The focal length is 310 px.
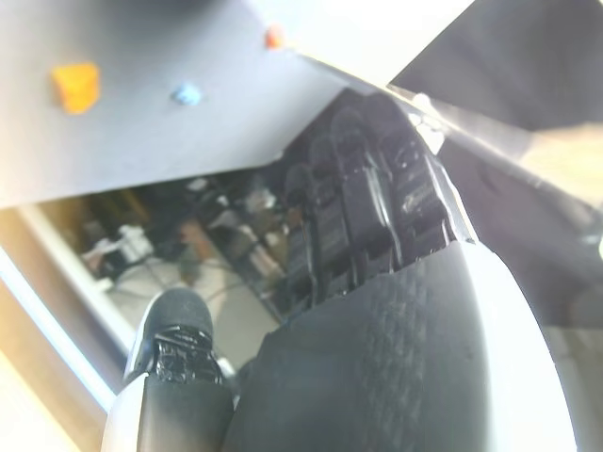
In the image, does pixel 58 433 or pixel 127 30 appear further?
pixel 58 433

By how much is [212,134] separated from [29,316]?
38.8 centimetres

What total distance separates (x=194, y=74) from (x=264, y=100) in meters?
0.17

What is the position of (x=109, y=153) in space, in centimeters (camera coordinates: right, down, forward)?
(-25.6, -10.4, 37.1)

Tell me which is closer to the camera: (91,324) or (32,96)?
(32,96)

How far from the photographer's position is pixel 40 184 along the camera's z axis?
0.33 metres

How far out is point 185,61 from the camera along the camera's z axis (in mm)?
327

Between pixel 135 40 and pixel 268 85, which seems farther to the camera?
pixel 268 85

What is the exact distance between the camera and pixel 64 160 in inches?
12.91

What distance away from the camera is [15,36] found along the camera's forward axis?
200 mm

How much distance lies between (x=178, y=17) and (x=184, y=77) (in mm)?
77

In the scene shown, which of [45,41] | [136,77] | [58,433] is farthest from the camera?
[58,433]

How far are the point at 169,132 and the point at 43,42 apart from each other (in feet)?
0.65

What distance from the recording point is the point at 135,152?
0.40m

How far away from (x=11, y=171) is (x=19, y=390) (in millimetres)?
324

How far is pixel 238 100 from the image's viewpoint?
1.523 feet

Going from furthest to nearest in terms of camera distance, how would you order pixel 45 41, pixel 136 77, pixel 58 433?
pixel 58 433 → pixel 136 77 → pixel 45 41

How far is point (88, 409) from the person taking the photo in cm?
45.4

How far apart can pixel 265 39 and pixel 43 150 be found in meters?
0.27

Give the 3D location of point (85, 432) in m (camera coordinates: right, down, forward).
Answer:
(-0.346, 0.281, 0.441)

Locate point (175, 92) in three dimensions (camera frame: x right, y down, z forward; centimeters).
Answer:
(-17.0, -17.1, 35.8)

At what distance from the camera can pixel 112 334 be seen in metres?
0.54

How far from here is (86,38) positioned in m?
0.24
